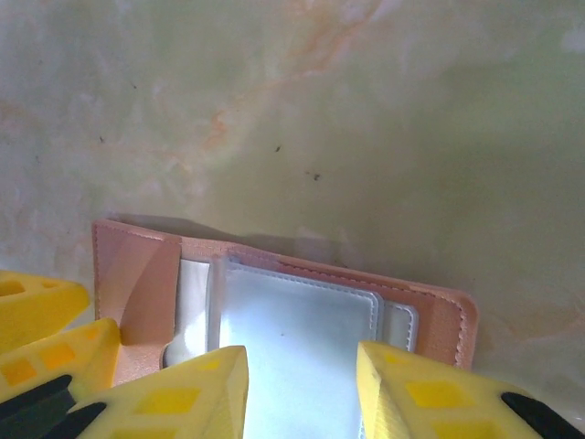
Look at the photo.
Determine whether pixel <104, 251> or pixel <556, 186> is closer to the camera. Reply in plain English.
Answer: Checking pixel <104, 251> against pixel <556, 186>, the one with less depth is pixel <556, 186>.
Is pixel <49, 184> out past 32 cm from the camera?
Answer: No.
I want to know how far pixel <420, 290> is from the camera. [cm] Reply in plain English.
Answer: From the viewpoint of this photo, pixel <420, 290> is 10.1 cm away.
How much more distant from the viewpoint is pixel <256, 119> than pixel <559, 371>, in cm? Reply in plain English.
Answer: The extra depth of pixel <256, 119> over pixel <559, 371> is 3.3 cm.
Estimate how far from the lens pixel <285, 195> is. [cm] Reply in plain English.
Answer: The scene depth at pixel <285, 195> is 12.0 cm.
I want to know how far pixel <559, 371> is from pixel <49, 184>. [cm] Reply in plain English.
Answer: Pixel <559, 371> and pixel <49, 184> are 22.2 cm apart.
how far between pixel <104, 251> and pixel <256, 119>
[cm] Reply in plain English.
Answer: A string stretched from pixel <104, 251> to pixel <256, 119> would measure 9.8 cm.
